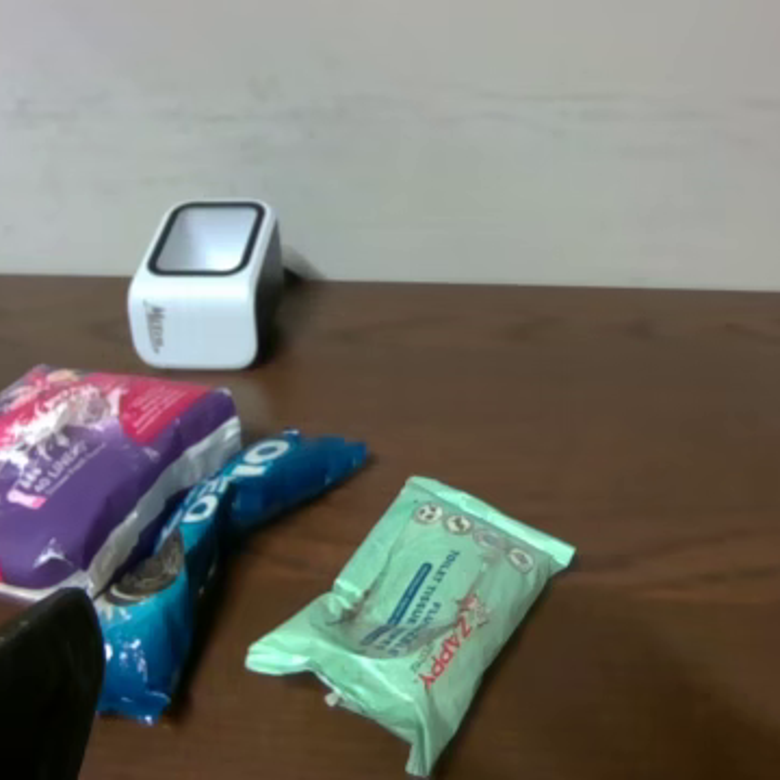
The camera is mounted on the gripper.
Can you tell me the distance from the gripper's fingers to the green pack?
17.2 centimetres

